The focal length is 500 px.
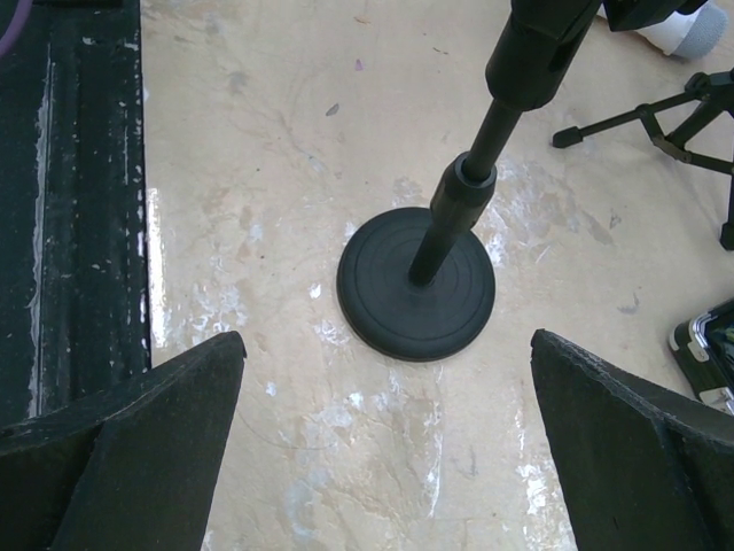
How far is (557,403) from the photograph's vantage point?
12.2 centimetres

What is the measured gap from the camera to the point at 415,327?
1.071ft

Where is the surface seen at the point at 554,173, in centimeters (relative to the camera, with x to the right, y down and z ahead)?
(15.0, -8.1, 39.3)

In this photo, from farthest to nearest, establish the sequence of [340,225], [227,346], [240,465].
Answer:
1. [340,225]
2. [240,465]
3. [227,346]

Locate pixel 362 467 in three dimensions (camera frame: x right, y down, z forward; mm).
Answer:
(-2, 118, 305)

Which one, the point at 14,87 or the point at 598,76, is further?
the point at 598,76

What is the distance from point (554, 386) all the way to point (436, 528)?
0.698 feet

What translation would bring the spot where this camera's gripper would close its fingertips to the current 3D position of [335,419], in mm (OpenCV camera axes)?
(-25, 63, 166)

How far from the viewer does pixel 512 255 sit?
1.196ft

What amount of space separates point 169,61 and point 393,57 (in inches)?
7.05

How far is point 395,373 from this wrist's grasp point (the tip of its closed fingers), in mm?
184

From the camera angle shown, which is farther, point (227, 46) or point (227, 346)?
point (227, 46)

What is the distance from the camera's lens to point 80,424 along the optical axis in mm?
81

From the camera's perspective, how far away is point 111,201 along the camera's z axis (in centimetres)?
34.8

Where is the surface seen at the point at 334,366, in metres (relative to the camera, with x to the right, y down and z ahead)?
(-0.021, 0.059, 0.325)

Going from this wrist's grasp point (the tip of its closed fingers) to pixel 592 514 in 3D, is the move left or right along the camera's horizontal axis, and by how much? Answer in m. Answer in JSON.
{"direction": "right", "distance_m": 0.042}

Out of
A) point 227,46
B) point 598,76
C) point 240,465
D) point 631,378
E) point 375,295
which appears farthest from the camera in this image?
point 598,76

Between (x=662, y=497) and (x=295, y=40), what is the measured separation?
0.42 metres

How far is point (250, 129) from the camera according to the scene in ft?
1.25

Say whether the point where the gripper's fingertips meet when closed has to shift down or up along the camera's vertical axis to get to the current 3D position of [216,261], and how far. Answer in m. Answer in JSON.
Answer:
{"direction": "up", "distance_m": 0.038}

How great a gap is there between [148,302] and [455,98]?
282 millimetres

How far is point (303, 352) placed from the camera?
1.072ft

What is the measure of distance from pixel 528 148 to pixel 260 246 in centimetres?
22.5

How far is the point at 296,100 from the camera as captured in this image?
15.50 inches

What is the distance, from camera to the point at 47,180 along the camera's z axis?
1.140 feet

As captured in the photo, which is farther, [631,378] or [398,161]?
[398,161]

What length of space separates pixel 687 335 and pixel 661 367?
32mm
